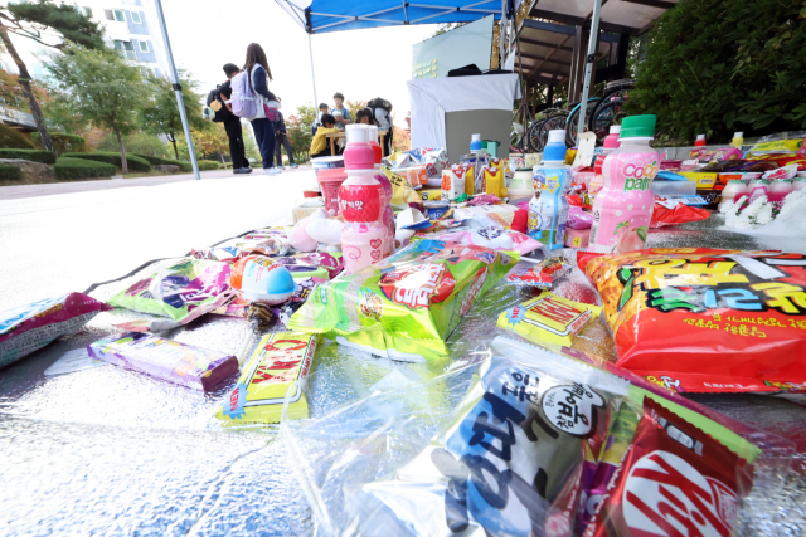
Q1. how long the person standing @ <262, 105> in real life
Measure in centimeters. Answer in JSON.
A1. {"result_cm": 156.3}

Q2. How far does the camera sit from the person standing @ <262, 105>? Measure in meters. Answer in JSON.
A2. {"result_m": 4.689}

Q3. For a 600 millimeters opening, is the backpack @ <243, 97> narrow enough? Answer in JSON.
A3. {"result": true}

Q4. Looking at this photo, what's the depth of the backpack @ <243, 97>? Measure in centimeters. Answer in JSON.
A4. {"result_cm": 447.1}

